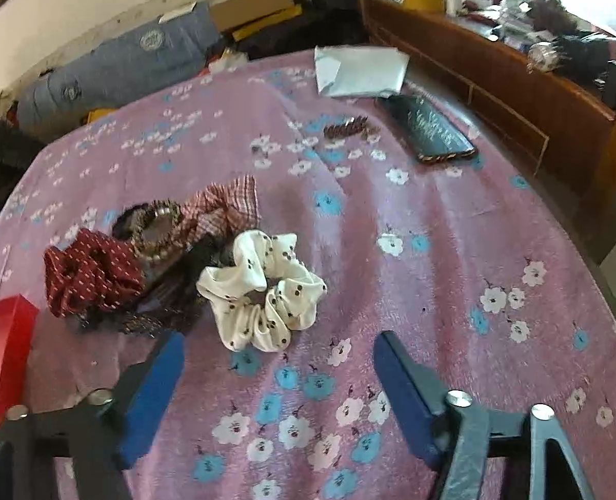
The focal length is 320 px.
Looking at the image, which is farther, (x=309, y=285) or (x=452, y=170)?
(x=452, y=170)

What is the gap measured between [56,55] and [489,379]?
7.843 feet

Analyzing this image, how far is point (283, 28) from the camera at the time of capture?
1.040 metres

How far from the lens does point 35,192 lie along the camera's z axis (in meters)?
0.446

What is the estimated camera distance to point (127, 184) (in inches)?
15.20

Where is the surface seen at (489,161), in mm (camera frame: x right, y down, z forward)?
(211, -101, 310)

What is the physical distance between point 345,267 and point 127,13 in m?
1.962

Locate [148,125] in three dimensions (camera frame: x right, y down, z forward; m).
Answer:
(-0.289, -0.232, 0.496)

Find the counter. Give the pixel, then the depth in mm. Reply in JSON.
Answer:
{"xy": [438, 225], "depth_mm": 272}

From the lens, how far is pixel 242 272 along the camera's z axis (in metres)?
0.200

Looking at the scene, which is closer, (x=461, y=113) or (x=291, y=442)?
(x=291, y=442)

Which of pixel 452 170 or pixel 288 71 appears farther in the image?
pixel 288 71

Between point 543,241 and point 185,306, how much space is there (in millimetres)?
321

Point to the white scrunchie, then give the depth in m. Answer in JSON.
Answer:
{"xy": [262, 289], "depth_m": 0.211}

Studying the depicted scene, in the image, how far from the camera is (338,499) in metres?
0.145

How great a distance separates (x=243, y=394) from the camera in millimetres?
204

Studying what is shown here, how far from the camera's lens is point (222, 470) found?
0.169m

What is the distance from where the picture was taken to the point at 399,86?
429mm

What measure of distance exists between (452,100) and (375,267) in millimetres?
339
